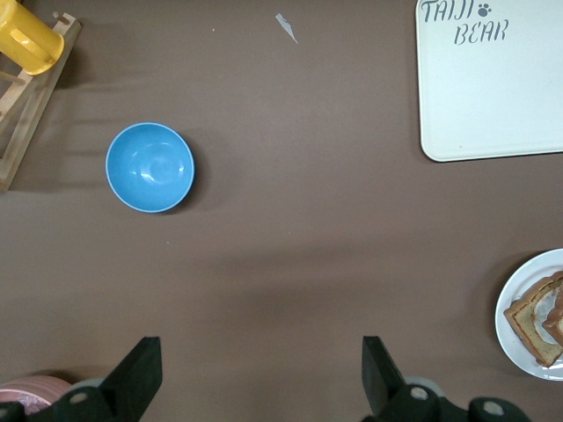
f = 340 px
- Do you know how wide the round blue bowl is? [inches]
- ~5.1 in
